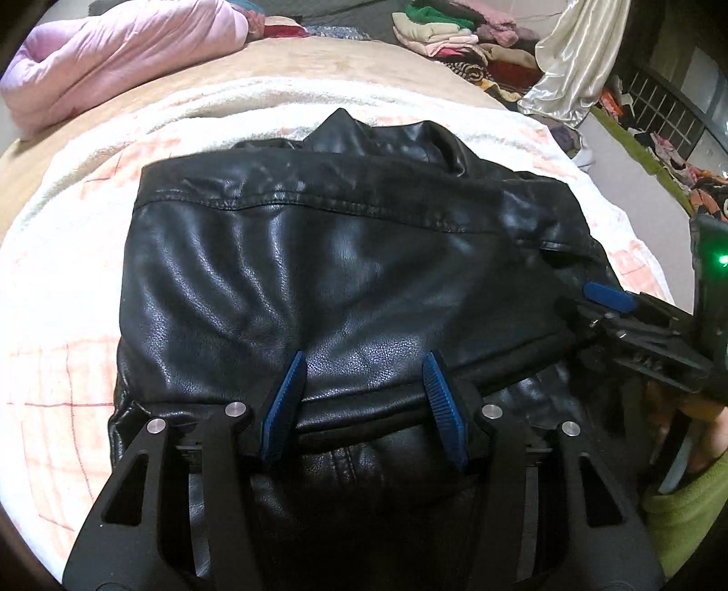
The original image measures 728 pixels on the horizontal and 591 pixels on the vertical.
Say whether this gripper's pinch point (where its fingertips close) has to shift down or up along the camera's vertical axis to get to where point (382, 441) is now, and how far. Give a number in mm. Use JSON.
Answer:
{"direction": "down", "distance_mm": 37}

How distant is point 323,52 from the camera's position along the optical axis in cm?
68.3

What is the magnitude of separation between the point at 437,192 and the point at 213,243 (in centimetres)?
15.3

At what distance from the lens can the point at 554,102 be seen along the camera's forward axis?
1145 millimetres

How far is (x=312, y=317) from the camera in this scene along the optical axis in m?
0.123

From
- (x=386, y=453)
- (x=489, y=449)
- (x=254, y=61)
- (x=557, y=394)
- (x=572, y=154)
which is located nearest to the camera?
(x=489, y=449)

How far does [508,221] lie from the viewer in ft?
0.664

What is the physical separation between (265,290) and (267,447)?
0.072 m

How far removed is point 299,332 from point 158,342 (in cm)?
6.4

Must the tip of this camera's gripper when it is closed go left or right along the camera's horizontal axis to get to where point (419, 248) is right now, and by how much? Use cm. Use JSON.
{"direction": "right", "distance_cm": 3.2}

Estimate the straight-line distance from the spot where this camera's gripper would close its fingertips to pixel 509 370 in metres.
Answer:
0.083

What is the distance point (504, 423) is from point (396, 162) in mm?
177

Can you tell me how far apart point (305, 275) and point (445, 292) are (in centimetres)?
7.4

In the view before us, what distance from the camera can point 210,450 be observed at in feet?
0.188

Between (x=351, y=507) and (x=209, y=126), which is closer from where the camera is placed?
(x=351, y=507)

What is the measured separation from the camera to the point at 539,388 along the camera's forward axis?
148 millimetres

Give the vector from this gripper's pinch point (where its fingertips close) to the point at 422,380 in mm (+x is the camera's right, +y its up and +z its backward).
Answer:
(27, -6, 9)

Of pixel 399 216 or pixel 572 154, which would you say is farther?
pixel 572 154

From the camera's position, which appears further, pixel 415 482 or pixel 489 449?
pixel 415 482

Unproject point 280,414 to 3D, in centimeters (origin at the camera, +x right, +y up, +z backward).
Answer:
(-2.6, -3.9, -7.9)

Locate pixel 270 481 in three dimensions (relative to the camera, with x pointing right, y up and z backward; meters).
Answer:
(-0.042, -0.085, -0.098)

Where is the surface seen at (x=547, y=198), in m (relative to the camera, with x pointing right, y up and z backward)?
(0.193, 0.096, -0.238)

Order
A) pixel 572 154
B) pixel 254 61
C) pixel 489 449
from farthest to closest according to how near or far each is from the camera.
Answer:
pixel 572 154 → pixel 254 61 → pixel 489 449

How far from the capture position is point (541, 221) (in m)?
0.206

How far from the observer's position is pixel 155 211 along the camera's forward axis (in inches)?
4.90

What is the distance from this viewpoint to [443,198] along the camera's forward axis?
19.1 cm

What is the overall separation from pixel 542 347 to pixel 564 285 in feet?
0.236
